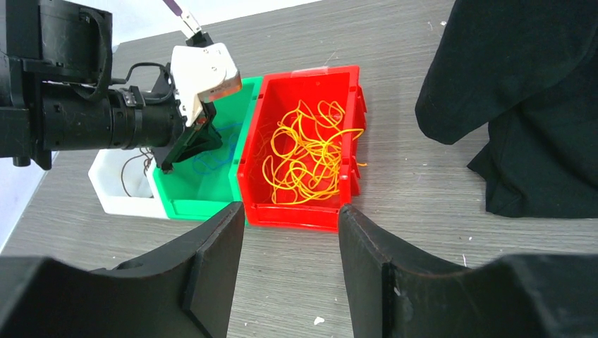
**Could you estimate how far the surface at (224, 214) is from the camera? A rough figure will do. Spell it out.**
twelve centimetres

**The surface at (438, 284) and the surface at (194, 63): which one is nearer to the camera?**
the surface at (438, 284)

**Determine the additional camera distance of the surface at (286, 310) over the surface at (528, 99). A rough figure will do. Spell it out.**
nine centimetres

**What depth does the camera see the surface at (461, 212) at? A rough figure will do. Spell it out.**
thirty-one centimetres

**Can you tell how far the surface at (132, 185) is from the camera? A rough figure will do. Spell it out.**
forty-seven centimetres

